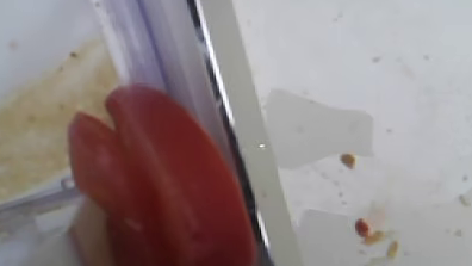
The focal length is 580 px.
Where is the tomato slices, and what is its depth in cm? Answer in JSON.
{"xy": [160, 200], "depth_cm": 11.9}
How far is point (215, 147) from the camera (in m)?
0.13
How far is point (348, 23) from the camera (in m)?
0.15
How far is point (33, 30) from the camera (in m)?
0.14
